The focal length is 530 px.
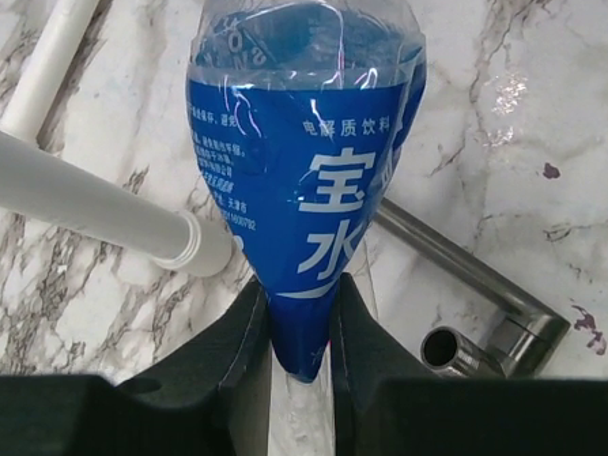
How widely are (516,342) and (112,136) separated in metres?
0.30

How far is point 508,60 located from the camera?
297 mm

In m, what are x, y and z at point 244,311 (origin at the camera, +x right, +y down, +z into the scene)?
(-0.012, 0.017, 0.113)

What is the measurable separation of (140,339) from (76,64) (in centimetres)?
22.4

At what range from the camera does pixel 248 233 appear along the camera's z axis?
116 millimetres

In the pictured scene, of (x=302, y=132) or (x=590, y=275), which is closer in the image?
(x=302, y=132)

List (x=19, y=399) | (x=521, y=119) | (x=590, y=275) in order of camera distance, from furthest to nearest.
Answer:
(x=521, y=119) > (x=590, y=275) > (x=19, y=399)

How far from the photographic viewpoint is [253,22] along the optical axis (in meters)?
0.10

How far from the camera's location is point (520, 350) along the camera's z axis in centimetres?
24.0

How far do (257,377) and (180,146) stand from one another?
0.29 metres

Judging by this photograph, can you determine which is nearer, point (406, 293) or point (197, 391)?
point (197, 391)

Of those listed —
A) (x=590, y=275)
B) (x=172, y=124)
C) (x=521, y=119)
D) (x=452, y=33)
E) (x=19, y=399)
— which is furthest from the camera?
(x=172, y=124)

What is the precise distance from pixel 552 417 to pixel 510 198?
26.7 centimetres

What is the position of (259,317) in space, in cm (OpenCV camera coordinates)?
(-0.9, 1.8, 11.0)

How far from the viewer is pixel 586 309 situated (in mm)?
256

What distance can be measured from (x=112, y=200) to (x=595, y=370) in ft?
0.77

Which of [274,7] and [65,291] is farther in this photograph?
[65,291]

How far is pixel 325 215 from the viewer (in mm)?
108

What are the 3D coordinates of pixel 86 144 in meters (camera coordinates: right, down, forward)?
(-0.159, -0.061, 0.396)

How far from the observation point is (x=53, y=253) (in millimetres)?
384

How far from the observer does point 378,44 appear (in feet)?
0.34

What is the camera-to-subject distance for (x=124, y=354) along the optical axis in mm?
344

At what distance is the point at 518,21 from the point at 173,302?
26.8 centimetres
